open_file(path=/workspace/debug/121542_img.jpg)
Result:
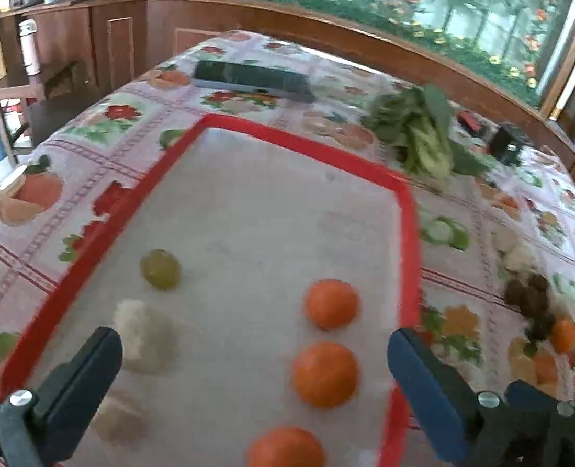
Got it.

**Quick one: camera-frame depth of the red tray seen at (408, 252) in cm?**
Around 23.2 cm.

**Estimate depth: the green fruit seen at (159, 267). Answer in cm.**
Roughly 18.1 cm.

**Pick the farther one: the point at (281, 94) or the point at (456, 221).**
The point at (281, 94) is further away.

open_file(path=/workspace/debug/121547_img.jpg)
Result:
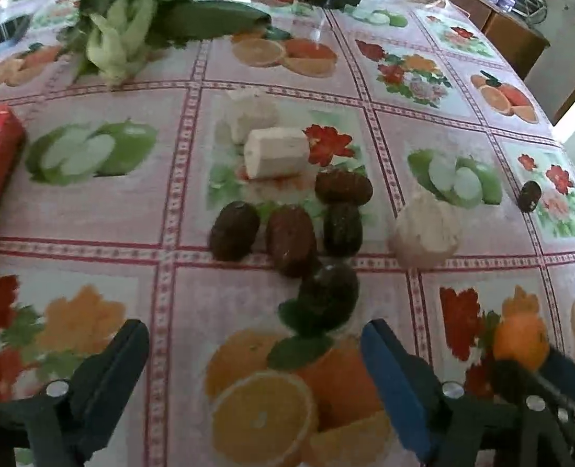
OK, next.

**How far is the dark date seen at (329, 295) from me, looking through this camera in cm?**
About 12.3 cm from the camera.

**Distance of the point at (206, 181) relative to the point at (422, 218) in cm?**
Just about 10.7 cm.

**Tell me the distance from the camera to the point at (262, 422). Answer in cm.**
Roughly 11.3 cm from the viewpoint.

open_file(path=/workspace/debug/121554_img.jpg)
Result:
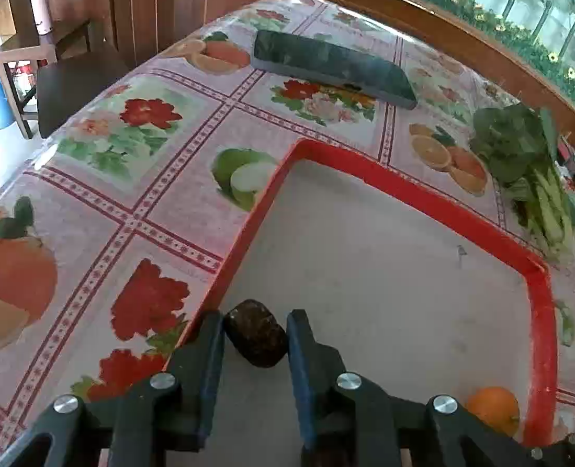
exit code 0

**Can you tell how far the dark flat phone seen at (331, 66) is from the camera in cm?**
About 27.3 cm from the camera.

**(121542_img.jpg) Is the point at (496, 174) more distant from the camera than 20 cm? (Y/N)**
Y

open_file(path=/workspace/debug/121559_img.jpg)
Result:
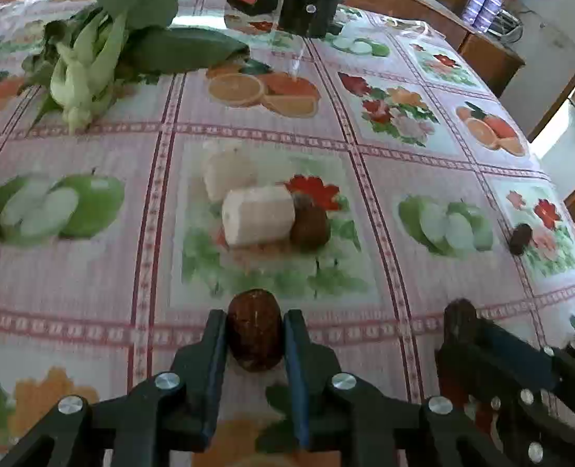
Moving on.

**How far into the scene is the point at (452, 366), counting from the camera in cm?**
Its depth is about 12.3 cm.

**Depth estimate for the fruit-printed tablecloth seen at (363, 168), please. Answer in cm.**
20.2 cm.

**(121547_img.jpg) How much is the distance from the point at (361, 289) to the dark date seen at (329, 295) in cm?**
Approximately 3.1 cm.

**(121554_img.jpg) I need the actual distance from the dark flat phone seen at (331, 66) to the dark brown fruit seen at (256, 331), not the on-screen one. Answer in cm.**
~25.7 cm

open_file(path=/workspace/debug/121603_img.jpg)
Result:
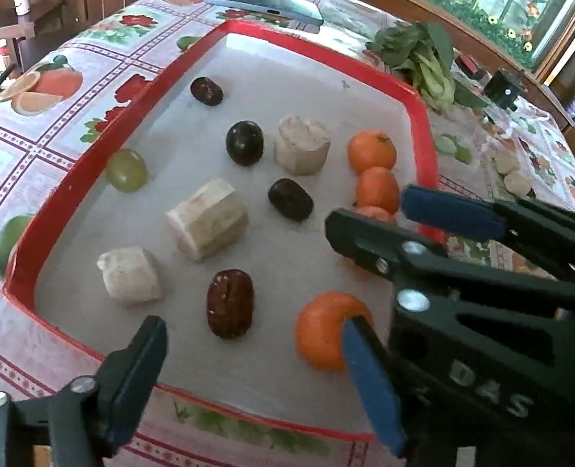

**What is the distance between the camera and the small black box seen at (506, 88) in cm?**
Its depth is about 42.6 cm.

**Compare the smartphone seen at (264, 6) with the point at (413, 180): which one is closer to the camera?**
The point at (413, 180).

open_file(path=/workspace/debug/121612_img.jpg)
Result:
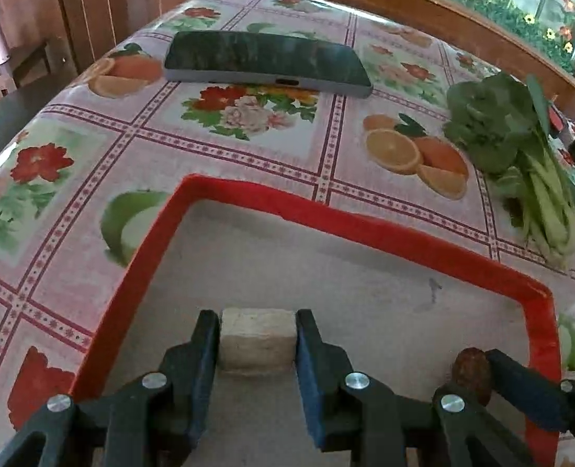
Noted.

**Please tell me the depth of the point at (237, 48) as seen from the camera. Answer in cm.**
It's 22.9 cm away.

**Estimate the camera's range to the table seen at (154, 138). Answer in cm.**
17.5 cm, roughly.

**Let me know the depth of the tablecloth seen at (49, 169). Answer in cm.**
Approximately 14.5 cm.

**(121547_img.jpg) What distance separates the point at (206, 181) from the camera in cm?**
About 15.8 cm.

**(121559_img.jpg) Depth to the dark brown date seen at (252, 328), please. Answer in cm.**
Looks like 11.0 cm.

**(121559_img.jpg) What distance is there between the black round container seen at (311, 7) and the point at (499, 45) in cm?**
Approximately 125.3 cm.

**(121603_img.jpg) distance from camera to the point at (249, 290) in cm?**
The camera is 14.2 cm from the point at (249, 290).

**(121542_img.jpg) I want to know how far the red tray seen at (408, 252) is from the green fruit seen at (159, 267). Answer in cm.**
About 17.6 cm, straight-line.

